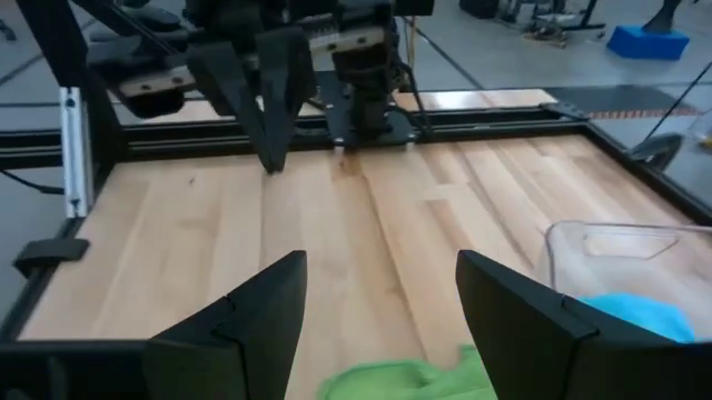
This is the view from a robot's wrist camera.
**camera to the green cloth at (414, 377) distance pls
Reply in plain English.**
It's 0.277m away.

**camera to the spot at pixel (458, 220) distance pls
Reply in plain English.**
It's 0.434m away.

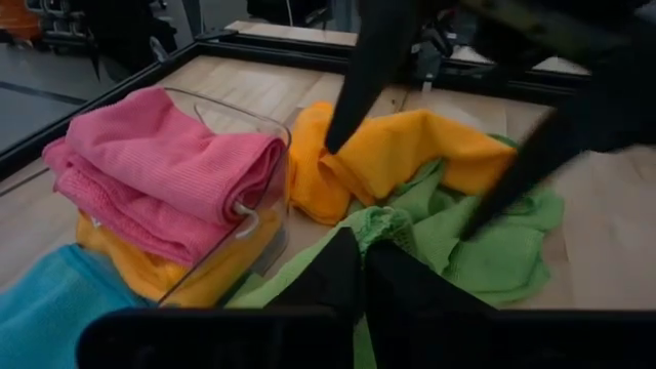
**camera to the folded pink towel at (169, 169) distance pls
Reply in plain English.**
It's 0.204m away.

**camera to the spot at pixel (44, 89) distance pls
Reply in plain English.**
It's 2.185m away.

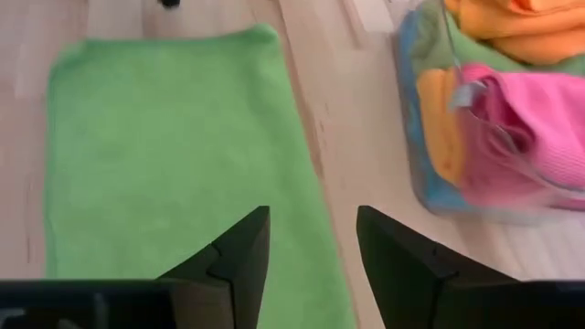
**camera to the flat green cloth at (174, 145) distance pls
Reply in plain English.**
It's 0.235m away.

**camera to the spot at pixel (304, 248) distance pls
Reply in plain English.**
It's 0.226m away.

